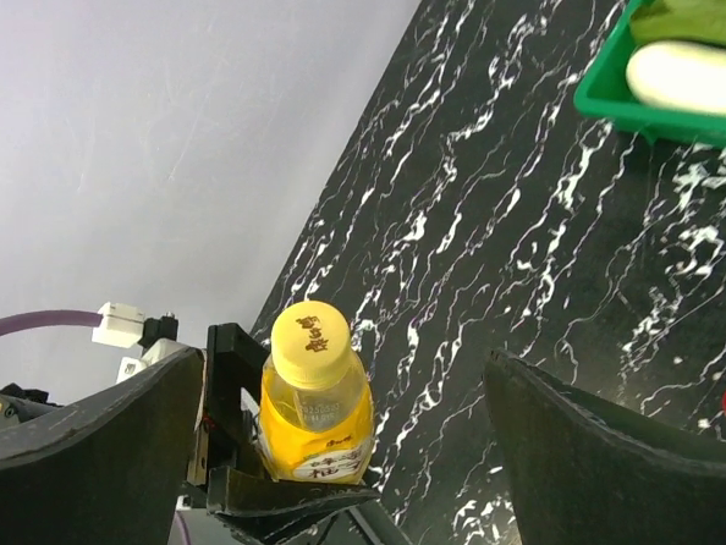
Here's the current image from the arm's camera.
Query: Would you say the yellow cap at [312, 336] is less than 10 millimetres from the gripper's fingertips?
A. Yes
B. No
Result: B
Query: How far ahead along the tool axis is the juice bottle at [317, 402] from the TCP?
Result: 0.5 inches.
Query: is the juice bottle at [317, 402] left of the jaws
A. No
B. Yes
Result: B
